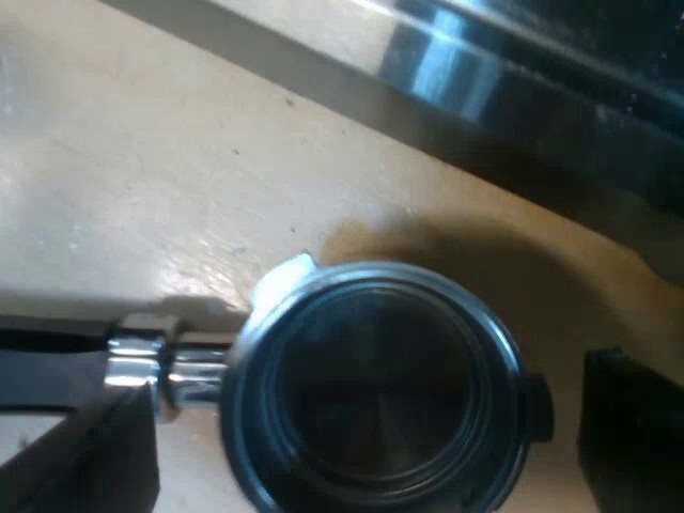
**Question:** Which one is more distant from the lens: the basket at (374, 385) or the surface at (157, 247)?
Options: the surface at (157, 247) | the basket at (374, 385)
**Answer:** the surface at (157, 247)

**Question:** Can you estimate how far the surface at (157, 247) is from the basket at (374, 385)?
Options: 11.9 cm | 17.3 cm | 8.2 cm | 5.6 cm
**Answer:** 8.2 cm

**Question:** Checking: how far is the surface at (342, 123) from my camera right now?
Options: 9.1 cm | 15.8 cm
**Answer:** 15.8 cm

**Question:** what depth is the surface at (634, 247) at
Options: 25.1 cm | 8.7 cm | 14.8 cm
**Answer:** 14.8 cm

